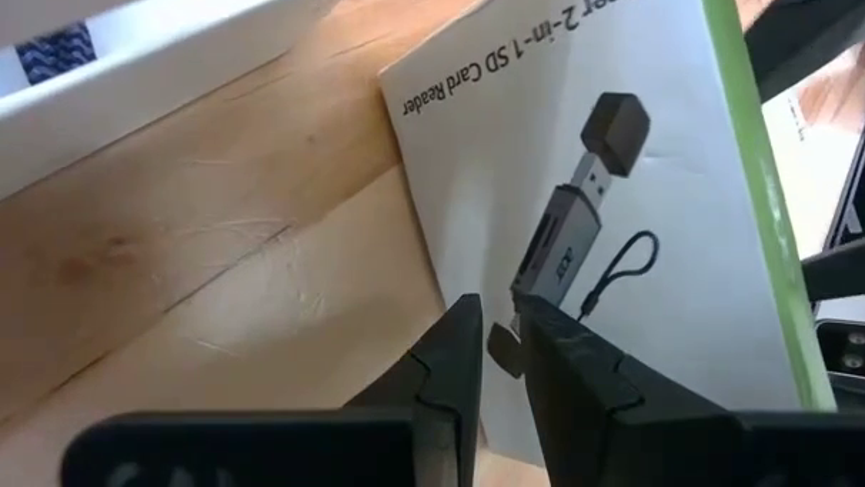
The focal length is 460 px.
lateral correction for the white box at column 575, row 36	Right
